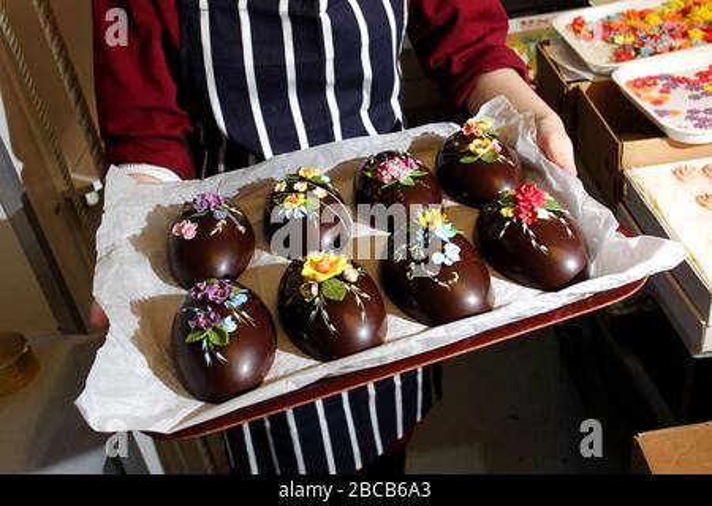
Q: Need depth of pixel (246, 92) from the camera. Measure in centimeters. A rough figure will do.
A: 136 cm
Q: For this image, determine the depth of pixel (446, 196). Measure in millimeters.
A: 1460 mm
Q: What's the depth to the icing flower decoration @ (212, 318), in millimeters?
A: 1259 mm
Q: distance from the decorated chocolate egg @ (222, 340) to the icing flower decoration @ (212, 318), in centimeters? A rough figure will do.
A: 3 cm
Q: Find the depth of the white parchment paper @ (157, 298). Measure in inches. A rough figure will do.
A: 53 in
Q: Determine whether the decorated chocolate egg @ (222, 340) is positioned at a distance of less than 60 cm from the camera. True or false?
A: false
